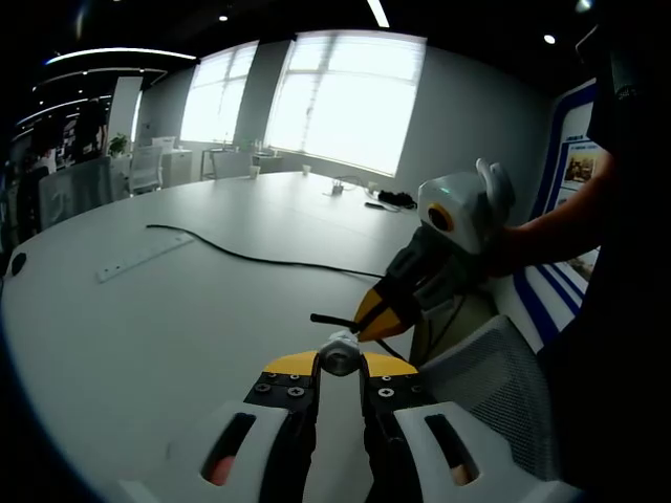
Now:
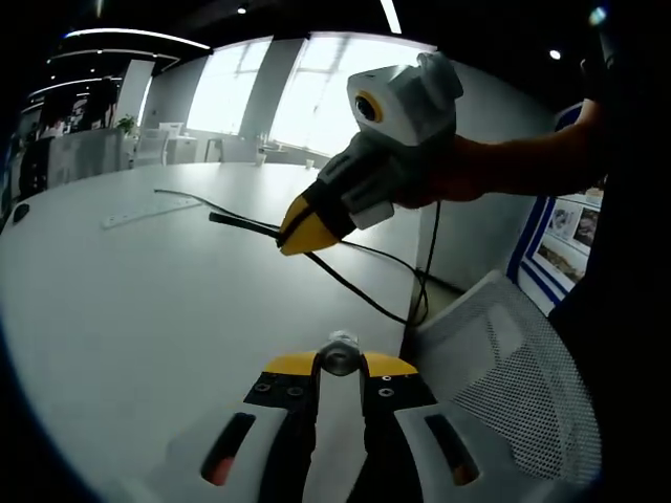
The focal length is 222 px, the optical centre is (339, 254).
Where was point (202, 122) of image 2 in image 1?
[195, 133]
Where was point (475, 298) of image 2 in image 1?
[476, 343]
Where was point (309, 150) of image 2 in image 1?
[306, 154]
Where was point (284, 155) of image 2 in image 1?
[280, 161]
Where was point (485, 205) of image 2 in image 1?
hidden
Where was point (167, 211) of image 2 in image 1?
[161, 253]
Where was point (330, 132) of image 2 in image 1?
[326, 133]
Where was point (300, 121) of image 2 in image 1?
[294, 124]
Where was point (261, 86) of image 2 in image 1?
[251, 92]
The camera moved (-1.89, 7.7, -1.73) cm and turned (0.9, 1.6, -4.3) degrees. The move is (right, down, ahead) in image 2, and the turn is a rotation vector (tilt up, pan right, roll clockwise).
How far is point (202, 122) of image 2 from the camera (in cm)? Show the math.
In image 1: (195, 133)
Lens distortion: too large to triangulate
Estimated depth ≈ 323.9 cm
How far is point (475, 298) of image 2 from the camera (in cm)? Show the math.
In image 1: (476, 343)
Lens distortion: too large to triangulate
Estimated depth ≈ 27.0 cm
